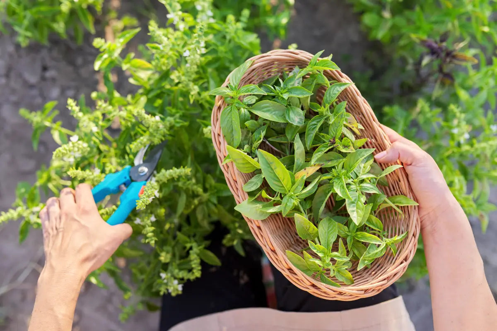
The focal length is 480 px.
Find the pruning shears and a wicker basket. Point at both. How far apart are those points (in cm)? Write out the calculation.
Pruning shears: pixel (129, 183), depth ~ 70.6 cm
Wicker basket: pixel (285, 228), depth ~ 67.1 cm
Difference across the image ~ 23.3 cm
Depth difference = 70.6 - 67.1 = 3.5 cm
Total distance = sqrt(difference across the image**2 + depth difference**2) = sqrt(23.3**2 + 3.5**2) = 23.6 cm
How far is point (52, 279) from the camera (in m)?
0.646
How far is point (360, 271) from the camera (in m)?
0.653
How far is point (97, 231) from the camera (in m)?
0.661
